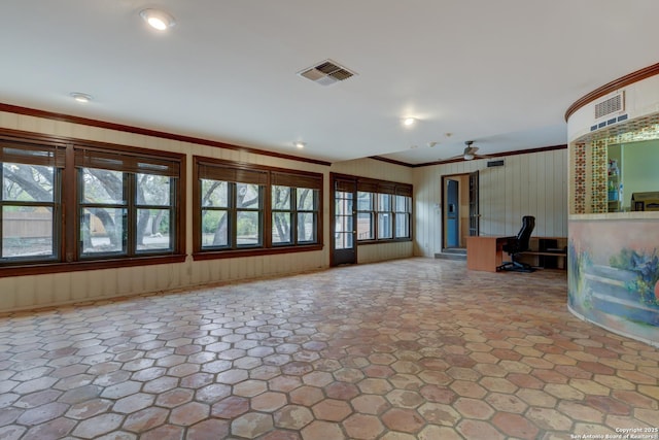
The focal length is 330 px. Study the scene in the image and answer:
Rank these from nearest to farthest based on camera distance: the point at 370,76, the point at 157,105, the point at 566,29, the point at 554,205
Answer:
the point at 566,29 < the point at 370,76 < the point at 157,105 < the point at 554,205

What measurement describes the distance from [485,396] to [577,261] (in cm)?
264

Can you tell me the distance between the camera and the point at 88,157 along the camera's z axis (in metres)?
4.50

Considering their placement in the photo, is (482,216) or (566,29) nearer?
(566,29)

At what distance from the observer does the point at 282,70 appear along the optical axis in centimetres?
308

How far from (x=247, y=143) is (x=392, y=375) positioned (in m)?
4.80

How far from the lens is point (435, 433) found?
1.72m

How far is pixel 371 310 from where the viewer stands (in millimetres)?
3998

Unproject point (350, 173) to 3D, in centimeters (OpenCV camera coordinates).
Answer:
(53, -115, 823)

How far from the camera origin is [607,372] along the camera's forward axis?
238 centimetres

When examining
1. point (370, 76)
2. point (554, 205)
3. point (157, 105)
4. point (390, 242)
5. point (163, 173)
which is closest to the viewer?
point (370, 76)

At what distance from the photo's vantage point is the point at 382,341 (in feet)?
9.78

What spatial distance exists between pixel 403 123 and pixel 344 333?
3.07 meters

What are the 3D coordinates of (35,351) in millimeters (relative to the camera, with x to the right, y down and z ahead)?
(-2481, 1113, 2789)

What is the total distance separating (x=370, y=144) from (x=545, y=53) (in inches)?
138

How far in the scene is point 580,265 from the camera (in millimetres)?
3734

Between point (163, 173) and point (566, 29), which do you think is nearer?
point (566, 29)

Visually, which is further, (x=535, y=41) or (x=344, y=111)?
(x=344, y=111)

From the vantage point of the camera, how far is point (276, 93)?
3.63 metres

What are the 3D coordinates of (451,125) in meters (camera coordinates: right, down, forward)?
(1.81, -1.41, 4.91)

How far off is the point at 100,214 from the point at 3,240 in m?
1.03

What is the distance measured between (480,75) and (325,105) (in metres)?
1.71

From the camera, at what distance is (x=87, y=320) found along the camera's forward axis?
362 centimetres
